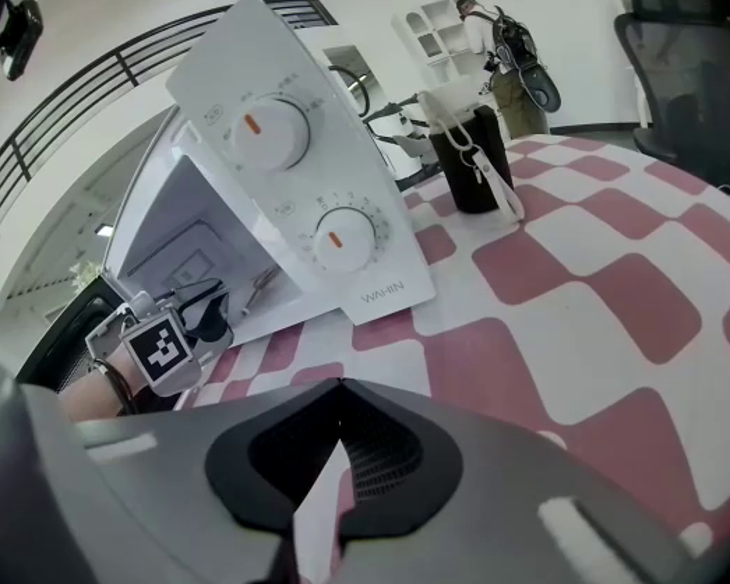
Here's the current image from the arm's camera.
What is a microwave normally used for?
It is normally used for heating food and drinks.
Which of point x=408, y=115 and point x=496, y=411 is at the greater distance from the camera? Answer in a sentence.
Looking at point x=408, y=115 and point x=496, y=411, the one further back is point x=408, y=115.
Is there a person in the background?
Yes, near the top.
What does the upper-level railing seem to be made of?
Dark metal.
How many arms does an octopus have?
Eight arms.
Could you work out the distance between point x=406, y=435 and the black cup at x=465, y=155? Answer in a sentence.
The distance of point x=406, y=435 from the black cup at x=465, y=155 is about 24cm.
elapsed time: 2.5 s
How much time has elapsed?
The elapsed time is 2.5 s.
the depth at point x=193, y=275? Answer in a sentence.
Seen from the camera, point x=193, y=275 lies at a depth of 36cm.
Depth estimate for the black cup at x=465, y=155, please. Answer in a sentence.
From the look of it, the black cup at x=465, y=155 is 19cm from the camera.
